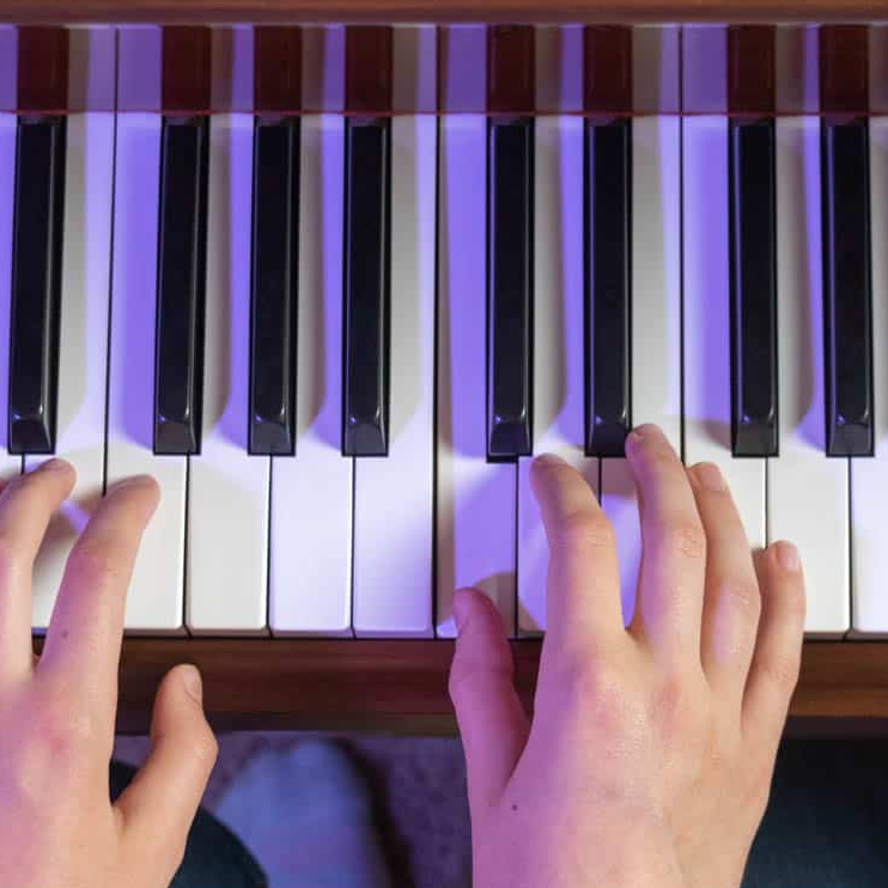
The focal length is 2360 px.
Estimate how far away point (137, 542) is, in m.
0.64
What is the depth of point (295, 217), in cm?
65.4
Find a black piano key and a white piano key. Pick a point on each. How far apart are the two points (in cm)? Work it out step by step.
Black piano key: at (846, 238), depth ~ 65.0 cm
White piano key: at (462, 353), depth ~ 65.9 cm
Offset across the image ~ 10.9 cm
Depth offset = 65.9 - 65.0 = 0.9 cm
Straight-line distance = sqrt(offset across the image**2 + depth offset**2) = sqrt(10.9**2 + 0.9**2) = 10.9 cm
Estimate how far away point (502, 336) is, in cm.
65.1
